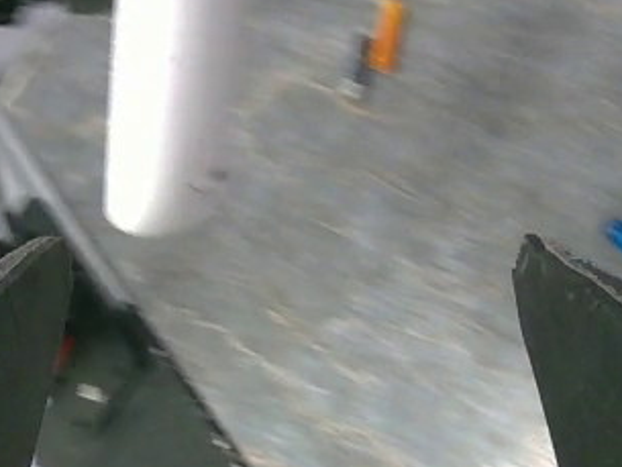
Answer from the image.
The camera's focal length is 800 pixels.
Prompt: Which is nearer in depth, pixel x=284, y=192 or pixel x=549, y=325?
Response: Looks like pixel x=549, y=325.

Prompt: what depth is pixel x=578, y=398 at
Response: Depth: 122 millimetres.

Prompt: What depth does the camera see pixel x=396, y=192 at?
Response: Looks like 420 millimetres.

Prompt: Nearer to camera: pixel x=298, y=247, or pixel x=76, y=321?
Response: Should be pixel x=298, y=247.

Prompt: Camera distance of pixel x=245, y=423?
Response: 434 millimetres.

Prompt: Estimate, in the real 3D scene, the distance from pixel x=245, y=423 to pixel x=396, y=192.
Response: Somewhere around 146 millimetres.

